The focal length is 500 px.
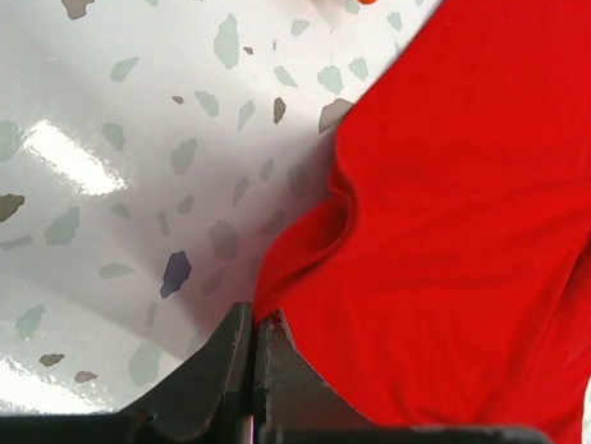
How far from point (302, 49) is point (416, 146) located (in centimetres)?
9.6

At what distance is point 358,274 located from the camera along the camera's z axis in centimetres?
28.7

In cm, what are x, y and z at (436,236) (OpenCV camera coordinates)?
(9.2, 0.9, 32.5)

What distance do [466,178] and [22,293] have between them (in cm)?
26.6

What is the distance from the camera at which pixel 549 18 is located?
0.37 meters

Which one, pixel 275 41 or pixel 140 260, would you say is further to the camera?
pixel 275 41

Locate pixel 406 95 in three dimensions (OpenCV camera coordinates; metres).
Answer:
(0.064, -0.073, 0.291)

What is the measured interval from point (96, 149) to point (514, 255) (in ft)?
1.04

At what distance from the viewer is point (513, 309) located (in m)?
0.40

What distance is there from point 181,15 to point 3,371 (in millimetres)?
156

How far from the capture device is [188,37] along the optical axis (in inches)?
8.19

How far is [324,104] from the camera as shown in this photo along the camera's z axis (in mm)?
258

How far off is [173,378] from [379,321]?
22.9 cm

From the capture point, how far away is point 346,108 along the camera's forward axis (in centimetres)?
26.7

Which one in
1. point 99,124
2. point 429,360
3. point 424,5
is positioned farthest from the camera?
point 429,360

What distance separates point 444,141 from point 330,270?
0.12m

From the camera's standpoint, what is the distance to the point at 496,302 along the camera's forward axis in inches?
15.14

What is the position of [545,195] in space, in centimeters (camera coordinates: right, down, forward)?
(19.8, -2.1, 39.7)

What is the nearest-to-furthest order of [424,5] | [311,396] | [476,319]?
[311,396]
[424,5]
[476,319]

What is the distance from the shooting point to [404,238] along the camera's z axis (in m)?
0.31

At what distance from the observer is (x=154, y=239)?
0.21 metres

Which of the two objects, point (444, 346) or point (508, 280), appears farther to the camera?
point (508, 280)
